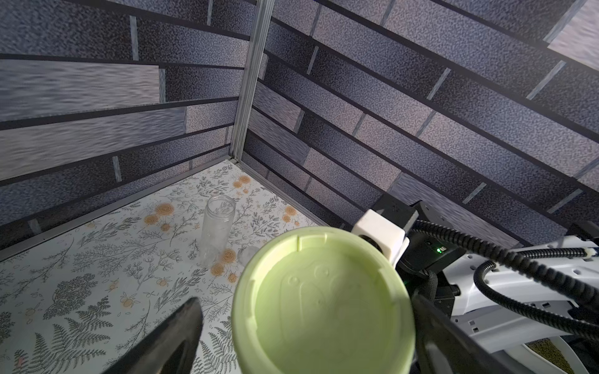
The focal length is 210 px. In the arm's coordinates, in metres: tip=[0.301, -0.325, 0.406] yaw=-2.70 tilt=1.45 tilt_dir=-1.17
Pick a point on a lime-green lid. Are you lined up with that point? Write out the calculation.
Lime-green lid: at (321, 313)
Spot straight below the gripper: (302, 304)
Error right in the picture ≈ 0.007 m
Error up in the picture ≈ -0.006 m
Picture right, in the arm's axes = (cos(yaw), sin(yaw)) = (cos(-2.70), sin(-2.70)) = (-0.904, -0.427)
Picture up, in the arm's axes = (-sin(yaw), cos(yaw)) = (0.427, -0.904)
Move = error right × picture right + error up × picture up = 0.007 × (-0.904, -0.427) + (-0.006) × (0.427, -0.904) = (-0.009, 0.002) m
Target = tip + move = (0.301, -0.325) + (-0.009, 0.002) = (0.292, -0.323) m
Distance to move = √((-0.009)² + 0.002²) = 0.009 m
Lined up (within 0.02 m)? 0.009 < 0.02, so yes
